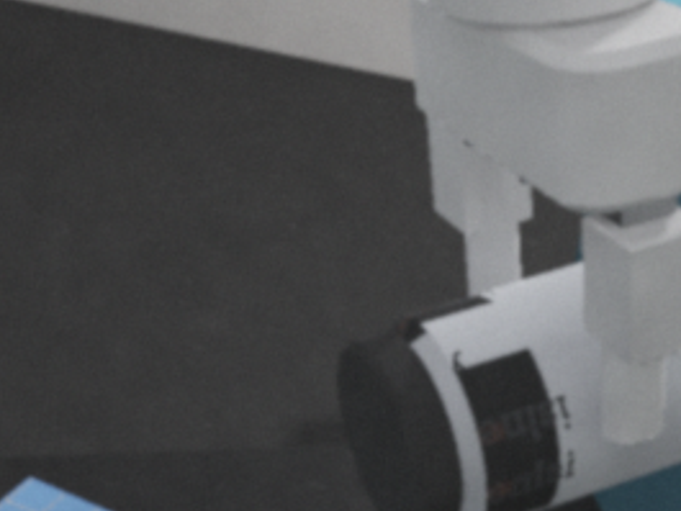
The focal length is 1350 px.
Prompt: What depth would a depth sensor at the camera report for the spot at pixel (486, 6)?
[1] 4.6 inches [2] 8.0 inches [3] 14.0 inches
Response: 3

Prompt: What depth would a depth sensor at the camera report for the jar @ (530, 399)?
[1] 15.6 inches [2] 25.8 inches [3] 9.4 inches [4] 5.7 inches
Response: 1

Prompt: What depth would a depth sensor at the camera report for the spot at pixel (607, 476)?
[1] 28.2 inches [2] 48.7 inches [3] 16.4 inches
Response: 3

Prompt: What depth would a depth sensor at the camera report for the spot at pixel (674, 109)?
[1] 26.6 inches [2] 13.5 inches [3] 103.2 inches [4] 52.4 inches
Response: 2

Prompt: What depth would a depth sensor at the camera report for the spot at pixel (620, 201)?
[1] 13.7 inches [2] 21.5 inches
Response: 1

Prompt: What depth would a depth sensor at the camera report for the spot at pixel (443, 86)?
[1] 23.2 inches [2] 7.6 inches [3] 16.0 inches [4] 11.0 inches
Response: 3

